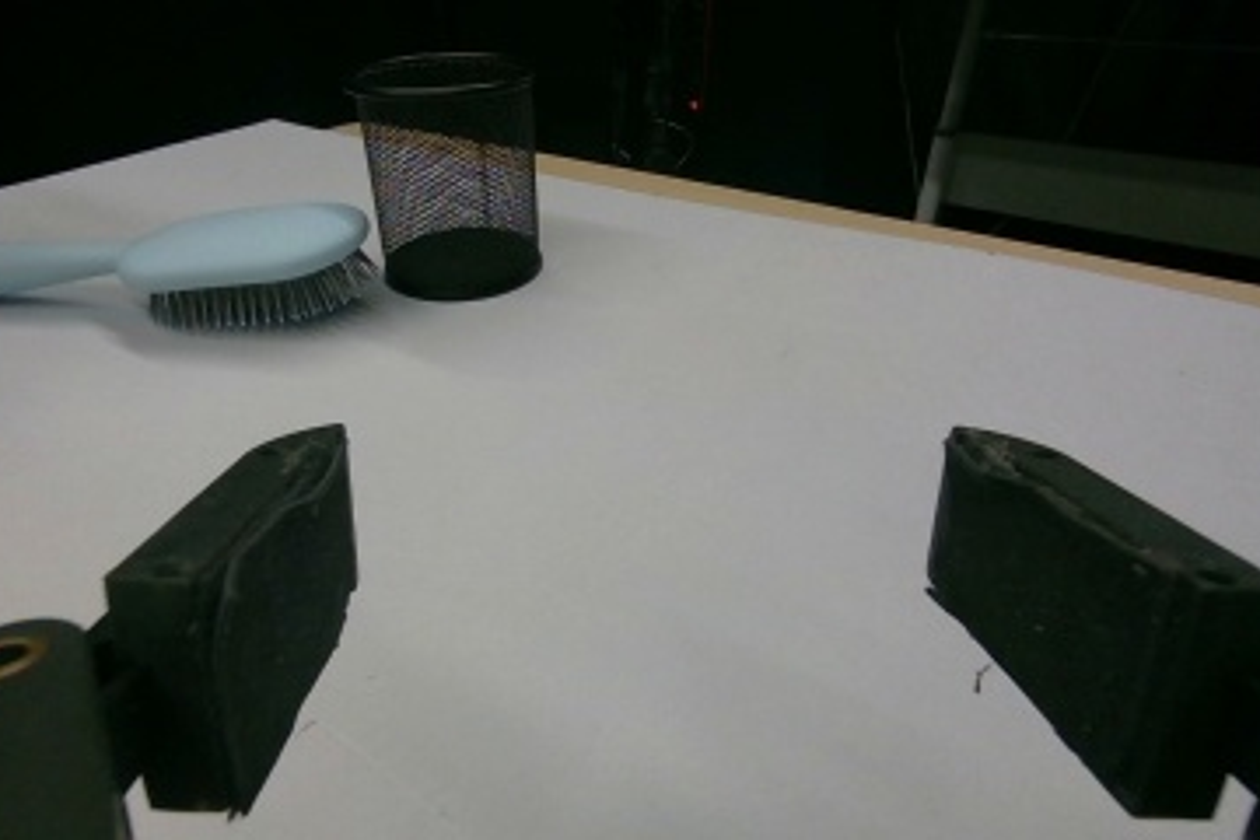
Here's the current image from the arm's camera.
how long the cup at pixel x=439, y=99 is?
Answer: 12.4 cm end to end.
Set the gripper width for the cup at pixel x=439, y=99: how wide is it?
Answer: I'd put it at 7.5 cm.
Give the depth of the brush at pixel x=253, y=267 relative to the camera.
Answer: I'd say 32.7 cm.
What's the camera's distance to the cup at pixel x=439, y=99?
Answer: It's 31.5 cm away.
